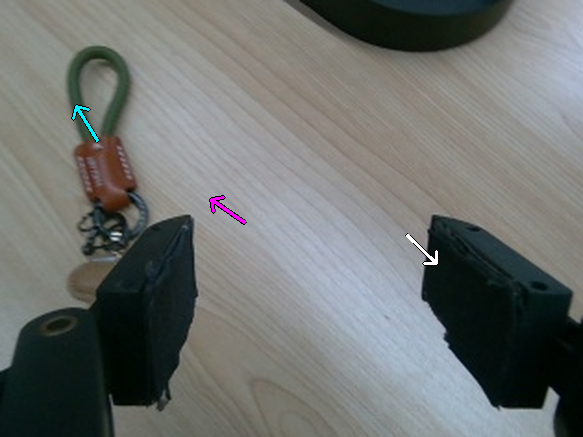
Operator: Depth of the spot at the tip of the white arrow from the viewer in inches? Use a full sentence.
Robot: The distance from the camera to the spot at the tip of the white arrow is 3.7 inches.
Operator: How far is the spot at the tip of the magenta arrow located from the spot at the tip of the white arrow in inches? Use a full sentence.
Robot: The segment joining the spot at the tip of the magenta arrow and the spot at the tip of the white arrow has a length of 5.6 inches.
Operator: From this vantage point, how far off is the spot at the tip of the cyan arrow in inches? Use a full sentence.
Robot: The spot at the tip of the cyan arrow has a depth from the camera of 8.7 inches.
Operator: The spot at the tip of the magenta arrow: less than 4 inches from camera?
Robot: No
